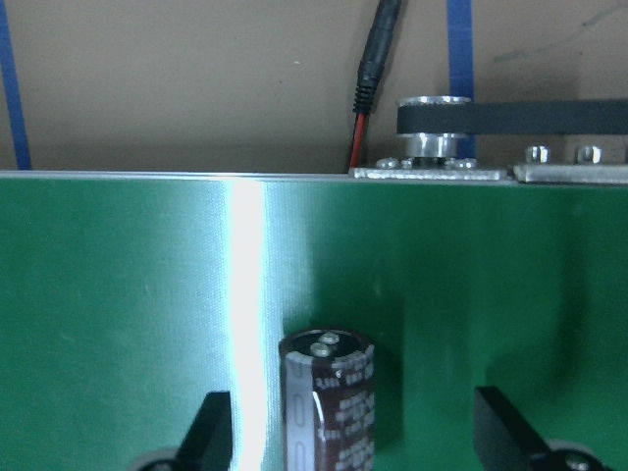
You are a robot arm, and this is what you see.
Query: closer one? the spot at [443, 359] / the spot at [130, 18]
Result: the spot at [443, 359]
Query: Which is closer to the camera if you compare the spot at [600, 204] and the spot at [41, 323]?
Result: the spot at [600, 204]
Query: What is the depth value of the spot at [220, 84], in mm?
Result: about 227 mm
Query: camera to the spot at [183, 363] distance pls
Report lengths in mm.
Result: about 177 mm
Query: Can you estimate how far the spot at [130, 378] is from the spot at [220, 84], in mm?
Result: about 143 mm
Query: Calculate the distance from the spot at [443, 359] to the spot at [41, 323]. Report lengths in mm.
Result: about 165 mm
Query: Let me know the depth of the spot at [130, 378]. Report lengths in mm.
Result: about 185 mm
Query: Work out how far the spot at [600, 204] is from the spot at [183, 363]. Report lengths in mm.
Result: about 154 mm
